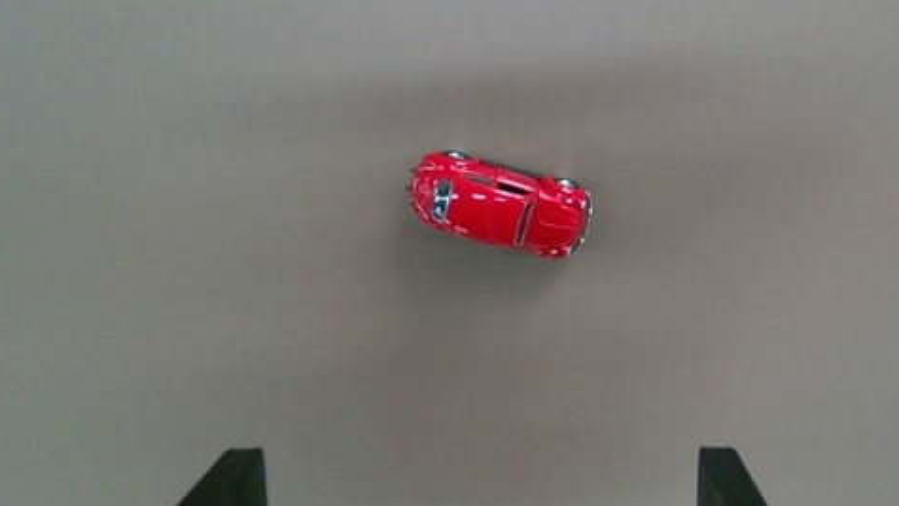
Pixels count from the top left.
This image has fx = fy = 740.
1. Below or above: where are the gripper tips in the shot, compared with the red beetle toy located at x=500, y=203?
below
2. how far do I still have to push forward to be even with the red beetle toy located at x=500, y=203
24.6 centimeters
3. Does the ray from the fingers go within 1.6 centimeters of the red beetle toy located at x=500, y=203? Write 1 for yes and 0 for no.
0
